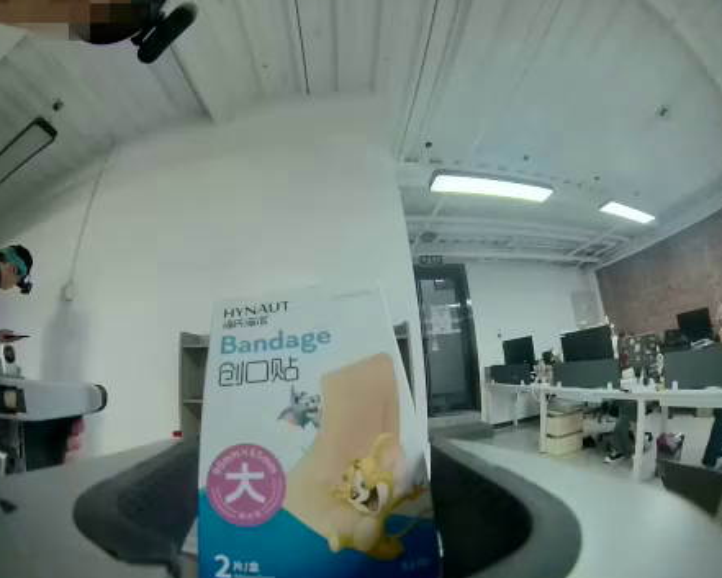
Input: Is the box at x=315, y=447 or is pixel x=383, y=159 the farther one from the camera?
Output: pixel x=383, y=159
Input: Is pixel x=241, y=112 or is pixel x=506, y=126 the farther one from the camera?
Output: pixel x=506, y=126
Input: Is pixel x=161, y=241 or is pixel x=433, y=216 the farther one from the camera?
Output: pixel x=433, y=216
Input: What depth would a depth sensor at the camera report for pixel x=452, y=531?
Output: 2.4 in
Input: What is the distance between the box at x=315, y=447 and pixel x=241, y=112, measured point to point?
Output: 74.5 in
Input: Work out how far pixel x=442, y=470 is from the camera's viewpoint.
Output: 2.8 in
